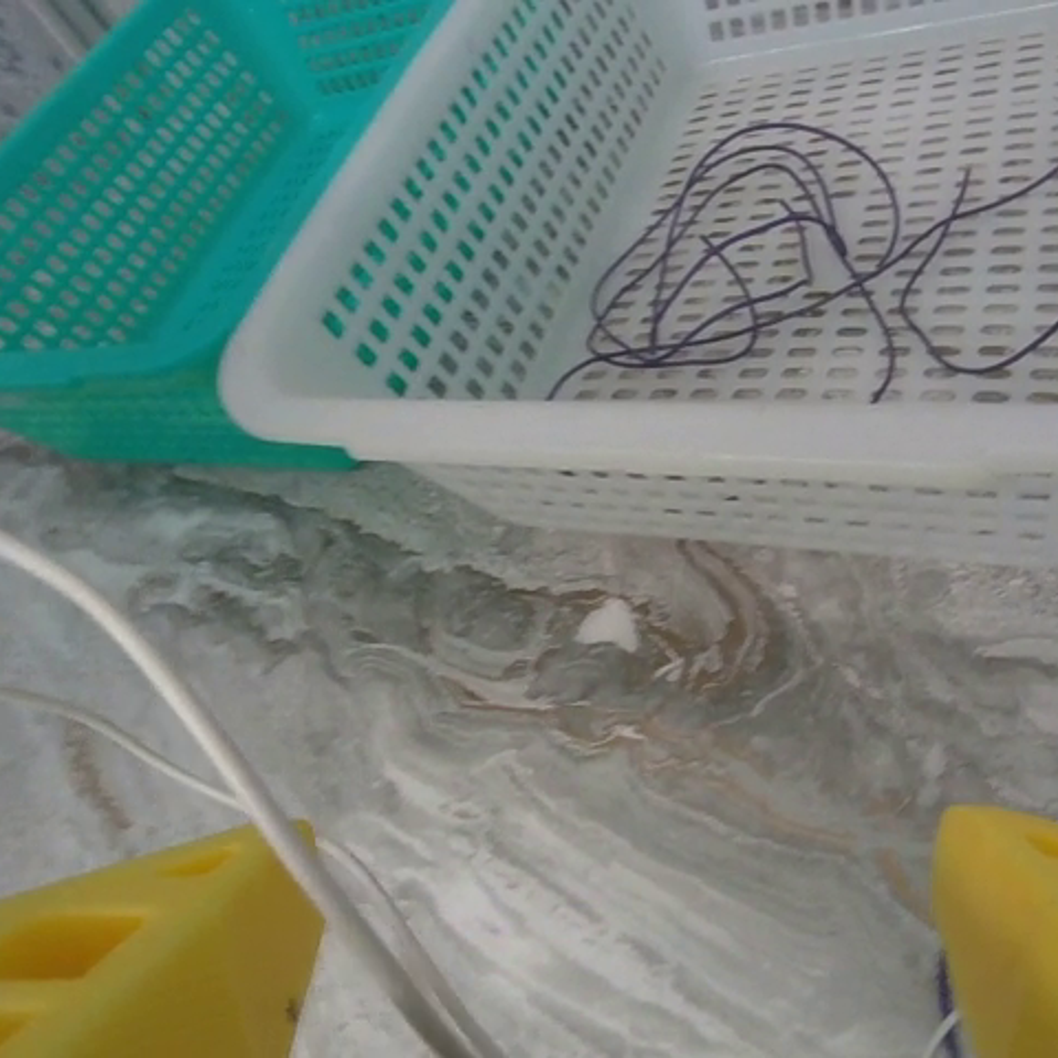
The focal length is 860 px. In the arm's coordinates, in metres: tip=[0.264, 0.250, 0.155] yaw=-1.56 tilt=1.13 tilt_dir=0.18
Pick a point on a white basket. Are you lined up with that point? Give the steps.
White basket: at (543, 126)
Spot straight below the gripper: (840, 1027)
Error right in the image ~ -0.053 m
Error up in the image ~ 0.313 m
Image right, in the arm's axes = (cos(yaw), sin(yaw)) = (cos(-1.56), sin(-1.56)) = (0.011, -1.000)
Image up, in the arm's axes = (-sin(yaw), cos(yaw)) = (1.000, 0.011)
Move = error right * image right + error up * image up = -0.053 * (0.011, -1.000) + 0.313 * (1.000, 0.011) = (0.312, 0.056) m
Goal = tip + move = (0.264, 0.250) + (0.312, 0.056) = (0.576, 0.306) m
Length of the move = sqrt(0.312**2 + 0.056**2) = 0.317 m
Lined up (within 0.02 m)? 0.317 >= 0.02, so no
